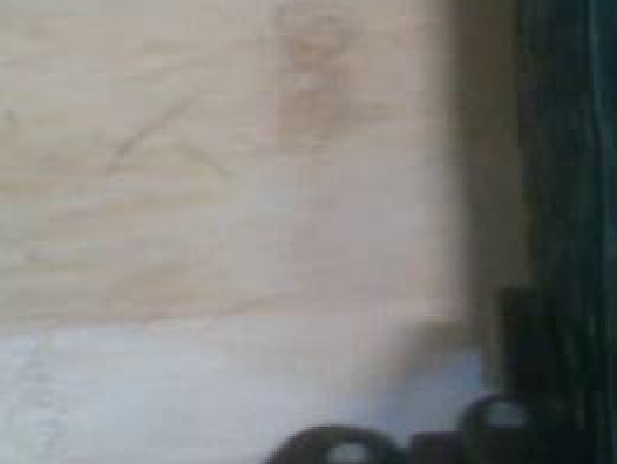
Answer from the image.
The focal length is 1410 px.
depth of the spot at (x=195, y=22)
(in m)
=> Approx. 0.228 metres
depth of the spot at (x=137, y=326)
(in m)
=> Approx. 0.222 metres
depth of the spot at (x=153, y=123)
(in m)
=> Approx. 0.226 metres
